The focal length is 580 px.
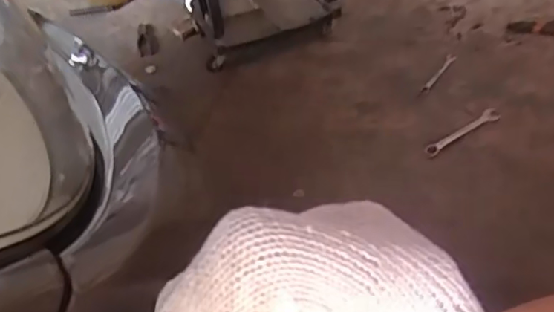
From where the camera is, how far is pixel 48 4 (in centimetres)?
180.0

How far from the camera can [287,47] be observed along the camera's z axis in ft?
4.533

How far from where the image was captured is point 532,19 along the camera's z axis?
1472 mm

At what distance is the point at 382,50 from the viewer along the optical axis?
1.425 m

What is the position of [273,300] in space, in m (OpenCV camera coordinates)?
(-0.001, 0.029, 0.115)

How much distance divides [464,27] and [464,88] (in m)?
0.321

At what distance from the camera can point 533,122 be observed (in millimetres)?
1151

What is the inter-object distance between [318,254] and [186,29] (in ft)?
5.108

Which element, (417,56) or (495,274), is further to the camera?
(417,56)

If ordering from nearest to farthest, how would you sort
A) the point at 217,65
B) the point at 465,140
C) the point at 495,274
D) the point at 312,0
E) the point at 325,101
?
1. the point at 495,274
2. the point at 465,140
3. the point at 325,101
4. the point at 217,65
5. the point at 312,0

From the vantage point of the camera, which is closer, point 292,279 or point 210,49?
point 292,279

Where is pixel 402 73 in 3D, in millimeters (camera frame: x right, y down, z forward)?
(289, -189, 1332)

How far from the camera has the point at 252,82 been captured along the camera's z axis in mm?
1319

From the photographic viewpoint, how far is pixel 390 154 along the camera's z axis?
1.091m

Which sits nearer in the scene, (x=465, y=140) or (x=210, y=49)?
(x=465, y=140)

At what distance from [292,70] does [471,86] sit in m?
0.395

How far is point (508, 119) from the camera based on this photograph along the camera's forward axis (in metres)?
1.158

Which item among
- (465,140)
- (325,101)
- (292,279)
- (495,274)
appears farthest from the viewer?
(325,101)

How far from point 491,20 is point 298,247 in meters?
1.528

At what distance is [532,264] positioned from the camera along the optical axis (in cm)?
88.6

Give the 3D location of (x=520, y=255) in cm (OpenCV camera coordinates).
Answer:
(37.9, 15.5, 89.5)

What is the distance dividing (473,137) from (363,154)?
222mm

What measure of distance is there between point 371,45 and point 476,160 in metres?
0.493
